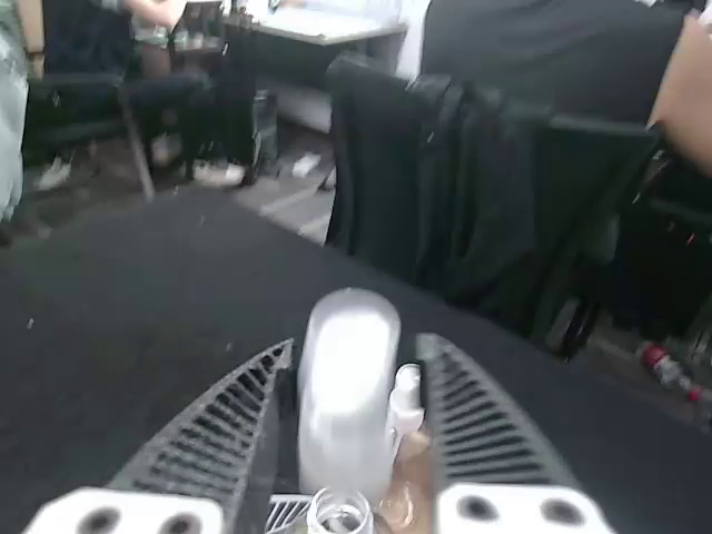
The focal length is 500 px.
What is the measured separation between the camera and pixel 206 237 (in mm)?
624

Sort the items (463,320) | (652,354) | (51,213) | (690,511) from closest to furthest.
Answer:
(690,511) < (463,320) < (652,354) < (51,213)

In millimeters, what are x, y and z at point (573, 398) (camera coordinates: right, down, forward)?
(202, 124, 455)

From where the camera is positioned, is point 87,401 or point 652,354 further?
point 652,354

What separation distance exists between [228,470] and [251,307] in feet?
1.48

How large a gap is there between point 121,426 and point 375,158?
49.2 cm

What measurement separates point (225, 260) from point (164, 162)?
1.63 meters

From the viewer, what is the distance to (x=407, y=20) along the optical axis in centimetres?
216.4

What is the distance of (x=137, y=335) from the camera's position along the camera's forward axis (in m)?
0.49

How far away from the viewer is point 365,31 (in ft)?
6.41

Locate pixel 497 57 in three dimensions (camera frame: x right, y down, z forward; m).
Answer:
(0.200, -0.274, 0.680)

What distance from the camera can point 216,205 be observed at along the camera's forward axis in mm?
688

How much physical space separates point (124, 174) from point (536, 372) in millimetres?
2007

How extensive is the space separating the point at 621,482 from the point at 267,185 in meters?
1.92

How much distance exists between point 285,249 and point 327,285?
0.276ft

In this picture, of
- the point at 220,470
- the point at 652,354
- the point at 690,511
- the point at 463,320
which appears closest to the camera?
the point at 220,470

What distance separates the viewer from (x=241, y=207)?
0.69m

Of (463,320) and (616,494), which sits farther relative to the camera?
(463,320)

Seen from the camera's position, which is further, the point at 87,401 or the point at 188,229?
the point at 188,229

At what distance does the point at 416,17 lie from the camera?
2.15m

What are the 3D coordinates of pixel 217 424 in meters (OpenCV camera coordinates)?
(-0.025, 0.031, 0.095)

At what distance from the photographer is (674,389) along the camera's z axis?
1310 millimetres

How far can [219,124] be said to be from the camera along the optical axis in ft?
6.85
